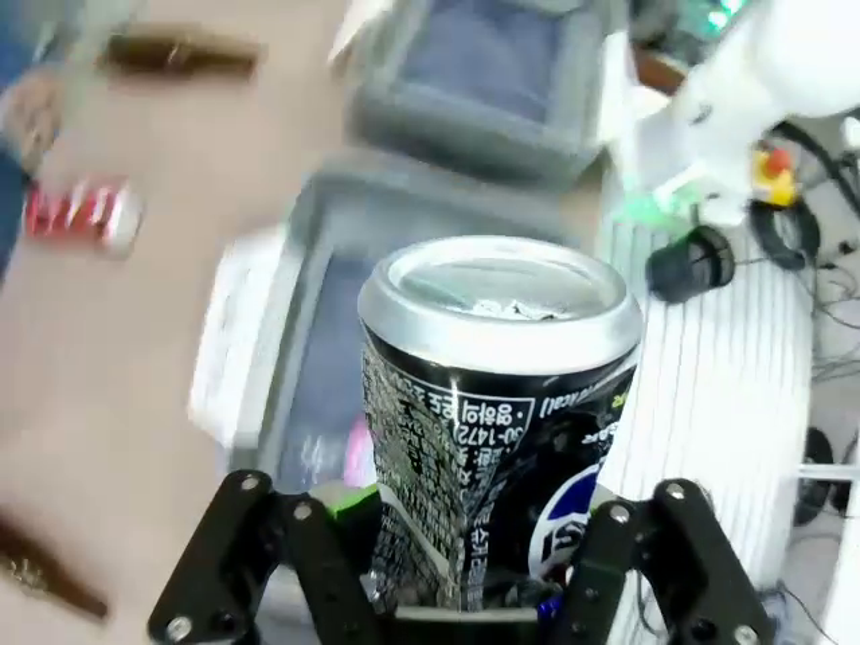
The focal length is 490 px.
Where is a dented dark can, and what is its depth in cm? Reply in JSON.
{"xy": [495, 403], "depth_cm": 8.1}
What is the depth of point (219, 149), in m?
0.424
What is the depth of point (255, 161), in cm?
42.6
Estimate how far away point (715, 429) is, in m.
0.583
